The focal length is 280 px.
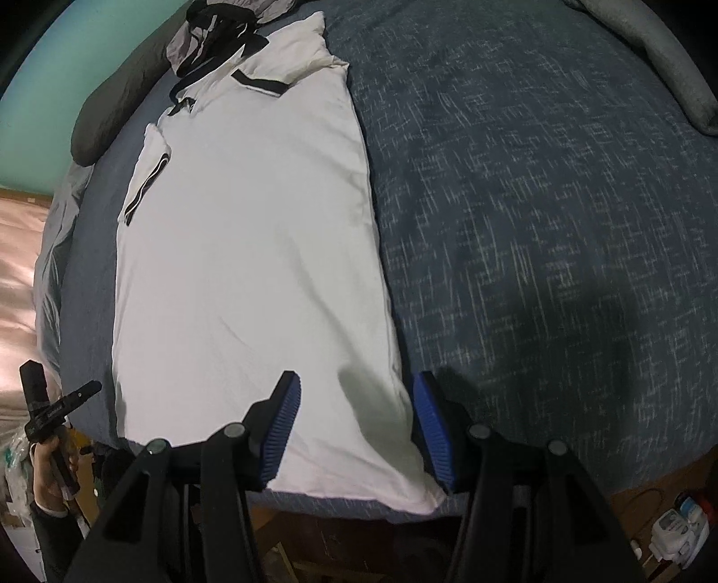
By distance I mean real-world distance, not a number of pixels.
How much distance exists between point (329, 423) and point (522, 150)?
0.724 feet

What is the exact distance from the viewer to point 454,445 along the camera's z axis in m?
0.074

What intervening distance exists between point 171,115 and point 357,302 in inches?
22.73

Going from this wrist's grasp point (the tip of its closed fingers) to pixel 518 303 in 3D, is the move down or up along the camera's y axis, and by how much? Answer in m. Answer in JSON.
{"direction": "up", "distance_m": 0.038}

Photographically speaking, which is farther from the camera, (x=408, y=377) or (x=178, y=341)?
(x=178, y=341)

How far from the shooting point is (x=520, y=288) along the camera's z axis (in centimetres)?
13.0

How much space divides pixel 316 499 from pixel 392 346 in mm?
130

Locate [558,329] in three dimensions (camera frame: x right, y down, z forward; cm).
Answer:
(10.4, 1.2, 11.5)

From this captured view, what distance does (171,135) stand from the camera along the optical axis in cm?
33.5

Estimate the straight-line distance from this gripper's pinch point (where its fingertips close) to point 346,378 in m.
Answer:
0.036

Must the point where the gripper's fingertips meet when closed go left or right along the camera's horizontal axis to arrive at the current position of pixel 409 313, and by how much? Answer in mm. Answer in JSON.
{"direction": "right", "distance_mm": 29}

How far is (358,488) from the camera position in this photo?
0.488 feet

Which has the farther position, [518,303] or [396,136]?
[396,136]

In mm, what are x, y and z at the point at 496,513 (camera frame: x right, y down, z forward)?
(33, 49, 45)

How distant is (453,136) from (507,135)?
40mm

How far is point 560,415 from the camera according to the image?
10.5cm

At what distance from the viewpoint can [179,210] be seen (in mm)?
284

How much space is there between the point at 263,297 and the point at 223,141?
0.229 meters

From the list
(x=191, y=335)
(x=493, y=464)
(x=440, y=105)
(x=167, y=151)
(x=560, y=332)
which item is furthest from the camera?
(x=167, y=151)

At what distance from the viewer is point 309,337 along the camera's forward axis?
0.181 m

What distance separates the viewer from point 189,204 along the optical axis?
27.6cm

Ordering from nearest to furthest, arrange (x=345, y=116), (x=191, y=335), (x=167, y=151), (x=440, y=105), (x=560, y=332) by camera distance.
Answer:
(x=560, y=332)
(x=440, y=105)
(x=345, y=116)
(x=191, y=335)
(x=167, y=151)

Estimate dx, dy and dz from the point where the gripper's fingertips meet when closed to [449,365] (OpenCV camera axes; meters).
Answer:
(0.049, -0.004, 0.012)

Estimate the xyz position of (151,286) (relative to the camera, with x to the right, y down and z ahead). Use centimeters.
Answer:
(-27.1, -2.6, 29.1)

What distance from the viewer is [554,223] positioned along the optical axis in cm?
12.5

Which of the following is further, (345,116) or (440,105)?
(345,116)

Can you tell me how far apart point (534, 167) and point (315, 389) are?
0.205 meters
